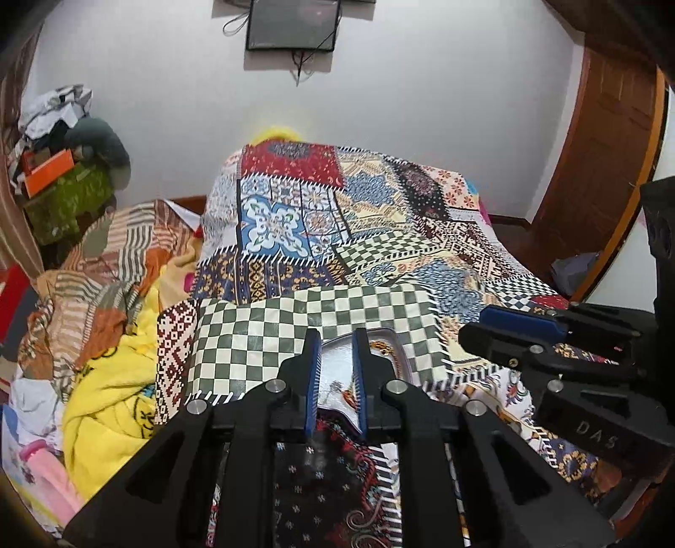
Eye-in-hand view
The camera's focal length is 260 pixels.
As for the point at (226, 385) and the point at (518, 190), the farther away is the point at (518, 190).
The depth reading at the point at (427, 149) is 1356mm.
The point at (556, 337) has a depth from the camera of 100mm.
